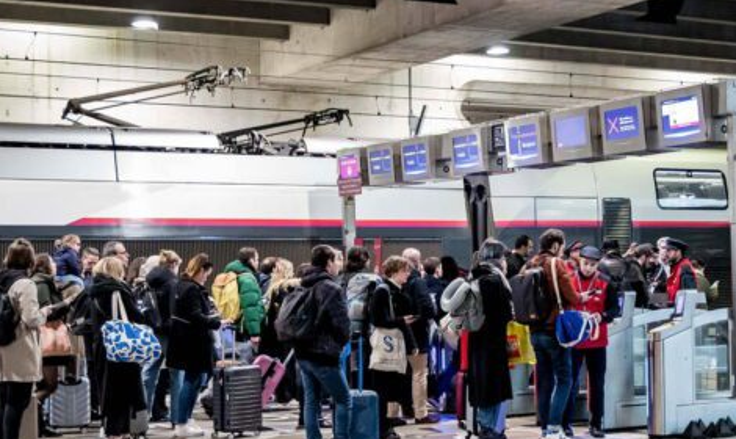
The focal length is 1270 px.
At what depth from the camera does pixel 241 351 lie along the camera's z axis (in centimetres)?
1503

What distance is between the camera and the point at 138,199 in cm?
1760

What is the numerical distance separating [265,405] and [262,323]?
1.51 meters

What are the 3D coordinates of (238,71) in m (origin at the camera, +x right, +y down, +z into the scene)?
(-1.89, -2.16, 18.73)

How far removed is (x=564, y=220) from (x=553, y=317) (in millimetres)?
9688

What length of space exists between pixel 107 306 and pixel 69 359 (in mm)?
1291

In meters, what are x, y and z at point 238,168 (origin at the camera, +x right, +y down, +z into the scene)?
(-1.87, -0.74, 18.54)

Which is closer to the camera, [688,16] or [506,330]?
[506,330]

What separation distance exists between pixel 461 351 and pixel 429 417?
1.45 m

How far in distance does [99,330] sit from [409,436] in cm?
306

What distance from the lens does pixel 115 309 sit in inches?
422

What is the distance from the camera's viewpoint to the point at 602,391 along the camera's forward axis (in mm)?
11416

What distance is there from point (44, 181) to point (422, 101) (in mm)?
10924

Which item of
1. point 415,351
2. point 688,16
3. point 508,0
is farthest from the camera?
point 688,16

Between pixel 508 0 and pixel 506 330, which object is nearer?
pixel 506 330

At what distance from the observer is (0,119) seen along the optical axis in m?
22.1

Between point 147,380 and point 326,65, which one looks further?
point 326,65

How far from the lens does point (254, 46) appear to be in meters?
24.5

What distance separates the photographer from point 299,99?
25.3 m

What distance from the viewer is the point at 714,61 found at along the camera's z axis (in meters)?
27.6

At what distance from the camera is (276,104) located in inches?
979

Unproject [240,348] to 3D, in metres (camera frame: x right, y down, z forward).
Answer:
(-1.53, 1.55, 15.26)

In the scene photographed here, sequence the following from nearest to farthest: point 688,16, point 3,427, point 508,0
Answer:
1. point 3,427
2. point 508,0
3. point 688,16
